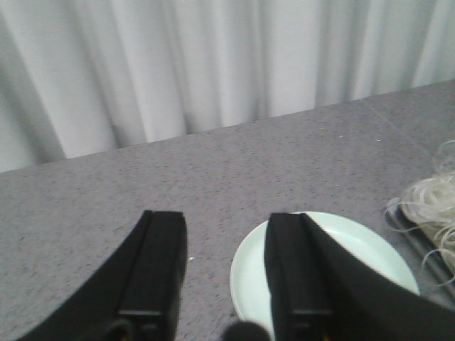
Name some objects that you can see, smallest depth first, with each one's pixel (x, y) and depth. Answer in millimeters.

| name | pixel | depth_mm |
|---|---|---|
| white plate | [250, 294] | 363 |
| beige string bundle | [429, 203] | 371 |
| black tray | [395, 217] | 407 |
| white curtain | [78, 77] | 530 |

